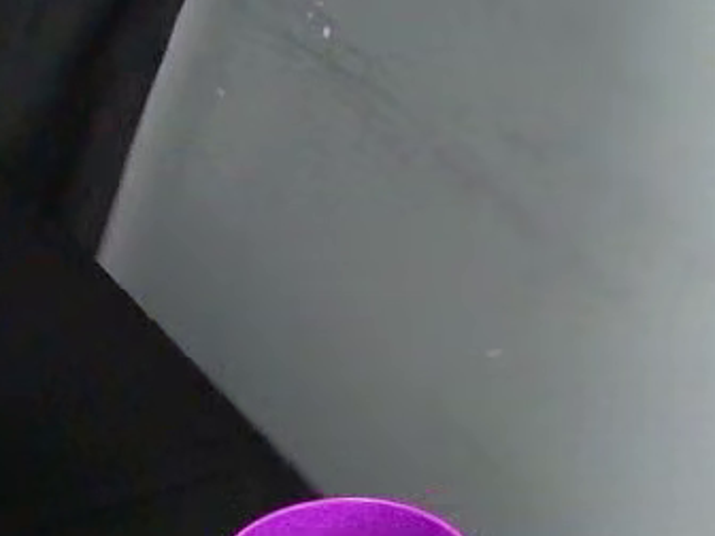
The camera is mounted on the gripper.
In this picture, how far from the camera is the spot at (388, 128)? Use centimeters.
I'd say 79.9 cm.
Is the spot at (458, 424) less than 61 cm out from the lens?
Nope
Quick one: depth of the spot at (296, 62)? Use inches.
Close to 33.6 in.
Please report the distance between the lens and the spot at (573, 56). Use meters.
Somewhere near 0.708 m.
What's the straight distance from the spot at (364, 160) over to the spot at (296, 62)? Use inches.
Close to 5.1 in.
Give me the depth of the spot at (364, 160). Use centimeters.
I'd say 81.2 cm.
